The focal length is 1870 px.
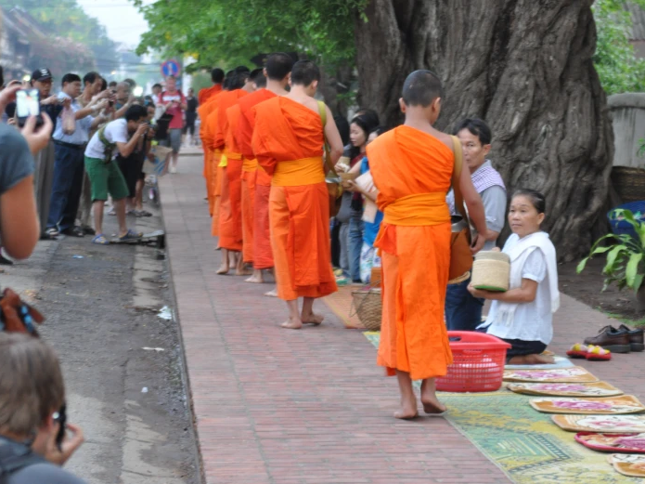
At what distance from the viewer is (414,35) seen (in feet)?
74.6

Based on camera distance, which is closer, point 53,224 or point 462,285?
point 462,285

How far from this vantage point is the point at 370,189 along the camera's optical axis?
16.4 m

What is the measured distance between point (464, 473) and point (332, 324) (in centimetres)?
665

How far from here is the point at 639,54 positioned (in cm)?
4832

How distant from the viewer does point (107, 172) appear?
23.4 m

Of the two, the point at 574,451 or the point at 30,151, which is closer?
the point at 30,151

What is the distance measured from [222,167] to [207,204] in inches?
458

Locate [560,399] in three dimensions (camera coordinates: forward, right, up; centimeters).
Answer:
(1103, 140, -93)

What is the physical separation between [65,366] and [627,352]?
4.10 m

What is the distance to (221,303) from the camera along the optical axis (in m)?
16.8

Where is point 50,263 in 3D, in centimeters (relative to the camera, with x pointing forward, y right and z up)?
(2063, -300, -24)

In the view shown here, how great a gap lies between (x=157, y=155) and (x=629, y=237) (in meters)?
12.8

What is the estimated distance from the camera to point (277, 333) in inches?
574

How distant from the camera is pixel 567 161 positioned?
67.9 ft

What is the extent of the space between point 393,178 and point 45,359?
19.1 feet

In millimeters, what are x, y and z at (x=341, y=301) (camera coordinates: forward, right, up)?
(17204, 179, -547)

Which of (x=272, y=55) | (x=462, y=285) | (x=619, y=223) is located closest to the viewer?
(x=462, y=285)

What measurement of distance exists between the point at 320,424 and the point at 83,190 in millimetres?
16220

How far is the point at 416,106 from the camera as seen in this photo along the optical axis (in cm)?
1028

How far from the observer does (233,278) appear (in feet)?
63.5

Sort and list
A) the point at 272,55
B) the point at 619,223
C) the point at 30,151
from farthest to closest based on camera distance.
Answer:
the point at 619,223 → the point at 272,55 → the point at 30,151

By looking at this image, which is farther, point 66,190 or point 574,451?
point 66,190
